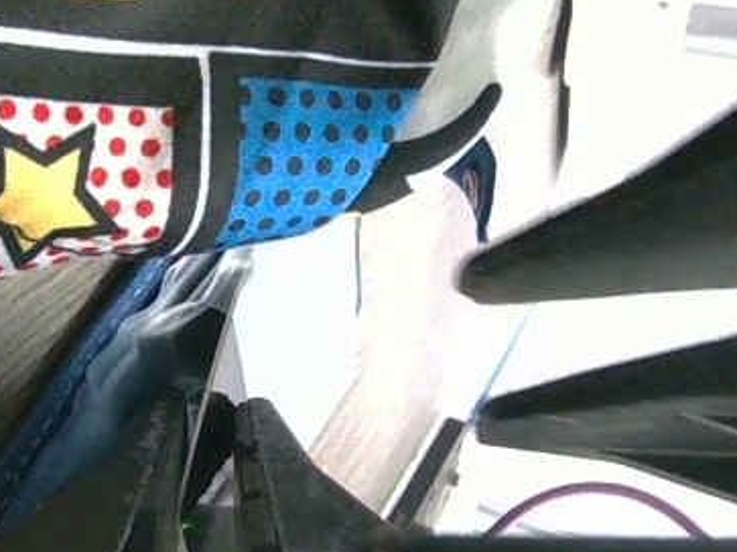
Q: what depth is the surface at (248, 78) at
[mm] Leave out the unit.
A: 92
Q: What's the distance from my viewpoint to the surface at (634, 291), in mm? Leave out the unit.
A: 190
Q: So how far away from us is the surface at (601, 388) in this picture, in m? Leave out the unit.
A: 0.161
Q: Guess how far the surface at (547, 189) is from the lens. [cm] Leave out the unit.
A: 52.1
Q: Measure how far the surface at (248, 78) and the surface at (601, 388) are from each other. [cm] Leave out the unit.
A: 9.6
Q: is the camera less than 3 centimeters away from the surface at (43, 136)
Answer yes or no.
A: No
